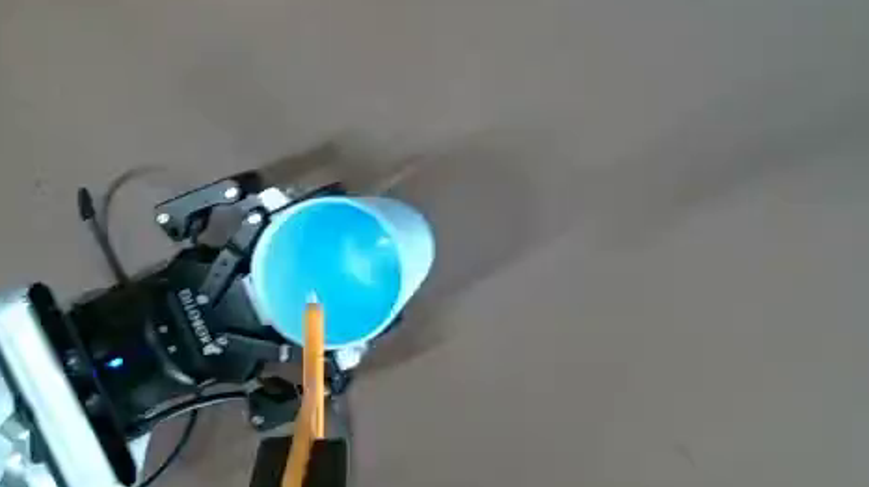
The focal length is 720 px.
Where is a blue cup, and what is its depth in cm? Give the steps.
Position in the image: (356, 251)
Opposite edges: (343, 197), (343, 346)
Span in the image = 346 − 197 = 149 px
Physical span ≈ 6.8 cm
Distance from the camera = focal length × physical span ÷ span in the image = 720 × 6.8 ÷ 149 = 32.9 cm
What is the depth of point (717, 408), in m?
0.37
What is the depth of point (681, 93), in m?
0.35
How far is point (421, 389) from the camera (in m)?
0.43
